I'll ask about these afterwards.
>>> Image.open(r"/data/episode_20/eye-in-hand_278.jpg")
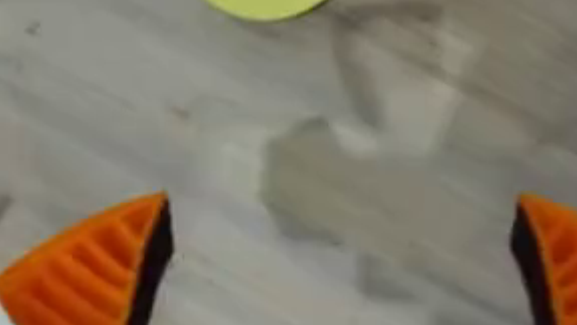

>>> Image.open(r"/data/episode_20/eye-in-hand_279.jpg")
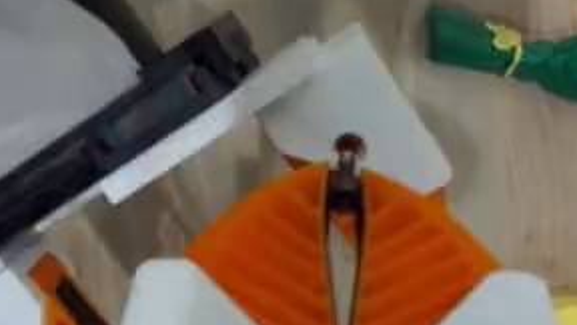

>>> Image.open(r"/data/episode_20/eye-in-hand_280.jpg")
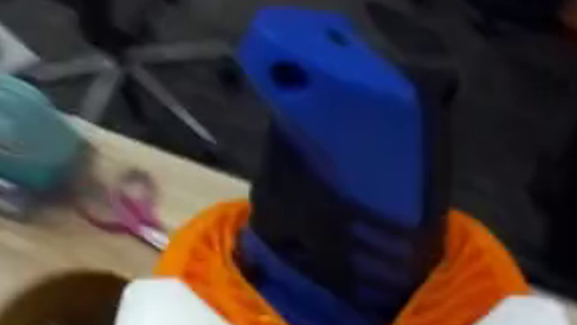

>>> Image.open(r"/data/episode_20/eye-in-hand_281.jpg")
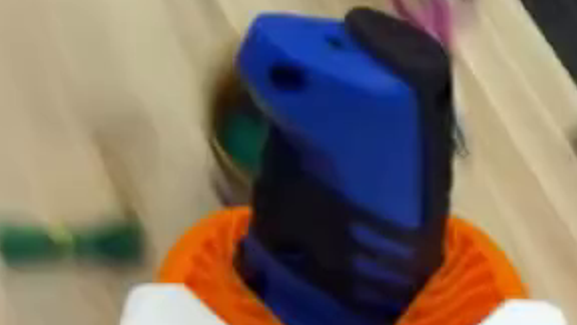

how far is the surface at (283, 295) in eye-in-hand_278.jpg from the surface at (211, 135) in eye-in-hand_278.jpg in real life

Approximately 9.3 cm.

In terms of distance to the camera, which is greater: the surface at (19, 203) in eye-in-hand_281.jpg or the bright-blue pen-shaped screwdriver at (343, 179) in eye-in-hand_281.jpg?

The surface at (19, 203) in eye-in-hand_281.jpg sits farther back.

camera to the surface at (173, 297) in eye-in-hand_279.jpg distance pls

Looks like 14.9 cm.

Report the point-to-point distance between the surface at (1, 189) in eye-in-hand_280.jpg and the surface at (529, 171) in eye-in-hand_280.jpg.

My estimate is 158.9 cm.

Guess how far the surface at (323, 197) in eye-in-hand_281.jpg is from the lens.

It's about 15.2 cm away.

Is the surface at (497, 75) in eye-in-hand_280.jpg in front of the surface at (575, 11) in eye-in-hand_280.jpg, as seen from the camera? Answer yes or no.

No

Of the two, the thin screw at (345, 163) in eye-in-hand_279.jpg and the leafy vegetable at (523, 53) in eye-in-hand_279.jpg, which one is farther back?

The leafy vegetable.

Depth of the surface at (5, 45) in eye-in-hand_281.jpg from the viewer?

Somewhere near 57.7 cm.

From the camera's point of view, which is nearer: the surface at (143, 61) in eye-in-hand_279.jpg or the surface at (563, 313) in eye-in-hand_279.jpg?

That's the surface at (143, 61) in eye-in-hand_279.jpg.

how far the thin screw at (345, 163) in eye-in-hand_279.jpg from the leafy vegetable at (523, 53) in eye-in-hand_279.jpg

Approximately 21.6 cm.

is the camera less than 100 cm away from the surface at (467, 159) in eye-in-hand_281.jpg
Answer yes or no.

Yes

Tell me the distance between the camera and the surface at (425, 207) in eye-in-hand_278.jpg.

It's about 36.5 cm away.

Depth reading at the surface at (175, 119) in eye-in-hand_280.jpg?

The surface at (175, 119) in eye-in-hand_280.jpg sits about 205.7 cm away.

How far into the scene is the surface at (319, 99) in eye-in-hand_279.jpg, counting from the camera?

It's 21.6 cm away.

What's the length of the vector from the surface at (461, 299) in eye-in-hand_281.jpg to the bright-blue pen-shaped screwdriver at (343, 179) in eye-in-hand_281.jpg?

Approximately 3.3 cm.

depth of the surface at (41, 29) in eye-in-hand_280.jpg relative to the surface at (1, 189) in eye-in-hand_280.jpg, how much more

Just about 164.8 cm.

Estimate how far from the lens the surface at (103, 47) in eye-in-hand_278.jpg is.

37.3 cm or so.

